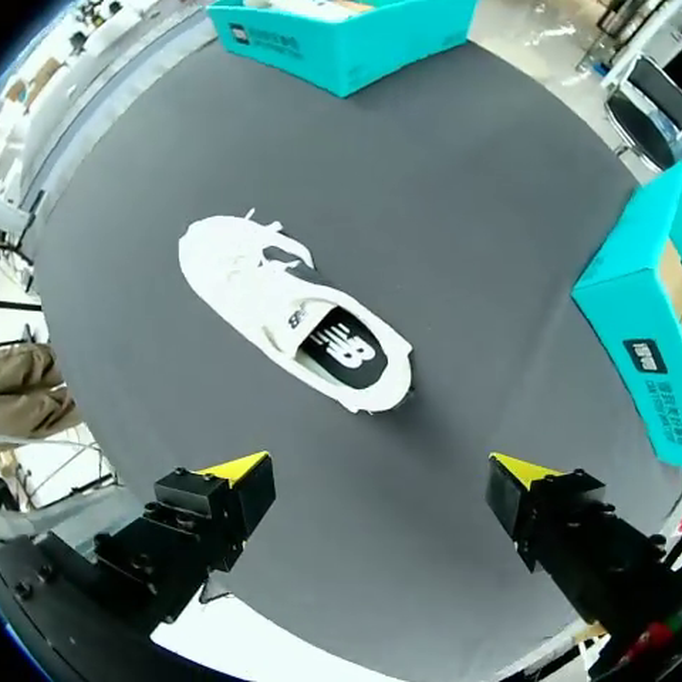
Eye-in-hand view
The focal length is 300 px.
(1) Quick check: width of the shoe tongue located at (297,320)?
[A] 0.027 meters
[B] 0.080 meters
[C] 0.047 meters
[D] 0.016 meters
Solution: [C] 0.047 meters
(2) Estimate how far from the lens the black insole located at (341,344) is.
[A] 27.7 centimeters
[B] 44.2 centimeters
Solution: [A] 27.7 centimeters
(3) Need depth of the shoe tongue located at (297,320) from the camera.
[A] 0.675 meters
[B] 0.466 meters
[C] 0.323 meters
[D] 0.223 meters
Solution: [D] 0.223 meters
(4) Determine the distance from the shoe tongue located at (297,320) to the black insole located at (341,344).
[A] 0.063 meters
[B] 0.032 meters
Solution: [A] 0.063 meters
